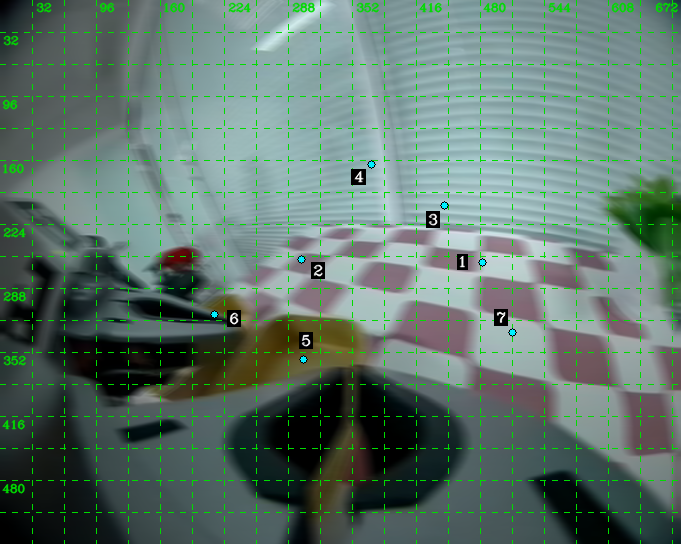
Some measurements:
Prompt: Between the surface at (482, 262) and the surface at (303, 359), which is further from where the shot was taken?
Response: the surface at (482, 262)

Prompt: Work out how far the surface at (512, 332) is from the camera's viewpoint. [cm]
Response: 14.8 cm

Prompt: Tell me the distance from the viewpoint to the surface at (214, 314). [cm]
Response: 15.1 cm

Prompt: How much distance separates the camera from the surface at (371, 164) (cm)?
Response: 40.4 cm

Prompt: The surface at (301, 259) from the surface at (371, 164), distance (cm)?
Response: 27.2 cm

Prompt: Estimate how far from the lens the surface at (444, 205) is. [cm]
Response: 36.8 cm

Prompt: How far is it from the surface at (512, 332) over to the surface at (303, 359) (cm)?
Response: 21.8 cm

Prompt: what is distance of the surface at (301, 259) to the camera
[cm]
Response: 40.1 cm

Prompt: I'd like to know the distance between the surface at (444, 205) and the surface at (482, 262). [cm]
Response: 18.2 cm

